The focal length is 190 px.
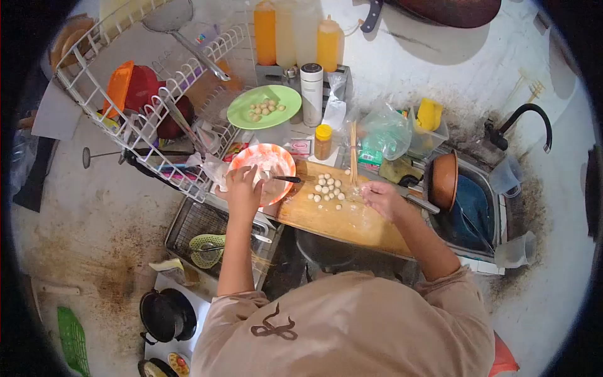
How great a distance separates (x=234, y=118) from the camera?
1.472 feet

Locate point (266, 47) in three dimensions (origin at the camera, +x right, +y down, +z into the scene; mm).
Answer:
(-120, -448, 459)

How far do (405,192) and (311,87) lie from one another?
0.412 m

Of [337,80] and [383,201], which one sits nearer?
[383,201]

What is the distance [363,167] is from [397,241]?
0.825 feet

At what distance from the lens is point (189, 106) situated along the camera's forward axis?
519 millimetres

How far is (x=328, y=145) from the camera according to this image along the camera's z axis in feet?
1.779

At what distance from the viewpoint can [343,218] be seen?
49.4 centimetres

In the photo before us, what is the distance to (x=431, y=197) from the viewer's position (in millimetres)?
544

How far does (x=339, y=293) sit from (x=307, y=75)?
1.662ft

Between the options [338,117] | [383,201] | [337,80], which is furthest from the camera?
[338,117]

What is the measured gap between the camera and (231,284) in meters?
0.347

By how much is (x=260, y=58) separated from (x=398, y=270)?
1.787 meters

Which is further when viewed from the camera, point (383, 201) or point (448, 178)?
point (448, 178)

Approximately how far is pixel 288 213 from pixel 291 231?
28.84 inches

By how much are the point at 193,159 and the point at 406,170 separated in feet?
2.066

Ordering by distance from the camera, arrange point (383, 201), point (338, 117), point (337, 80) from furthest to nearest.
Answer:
point (338, 117) → point (337, 80) → point (383, 201)

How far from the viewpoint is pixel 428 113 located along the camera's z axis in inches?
17.73

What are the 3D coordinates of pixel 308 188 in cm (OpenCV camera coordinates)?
(0.7, -1.3, 52.6)

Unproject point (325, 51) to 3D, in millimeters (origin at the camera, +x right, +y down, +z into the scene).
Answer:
(57, -411, 448)

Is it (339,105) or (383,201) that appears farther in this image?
(339,105)

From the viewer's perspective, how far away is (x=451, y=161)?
1.596 ft

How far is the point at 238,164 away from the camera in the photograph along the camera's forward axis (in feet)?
1.692
